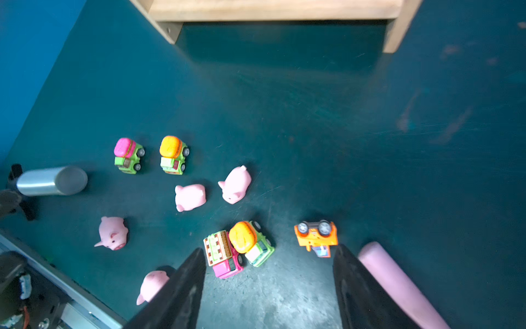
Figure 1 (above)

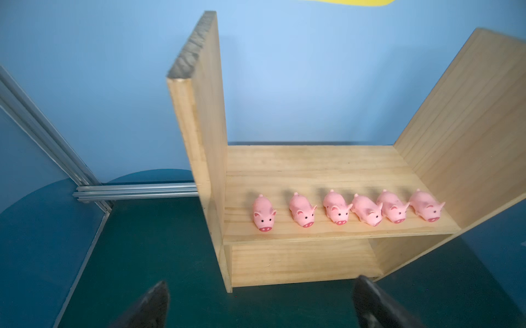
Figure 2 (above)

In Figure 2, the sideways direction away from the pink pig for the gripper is left.
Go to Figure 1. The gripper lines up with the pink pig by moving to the left.
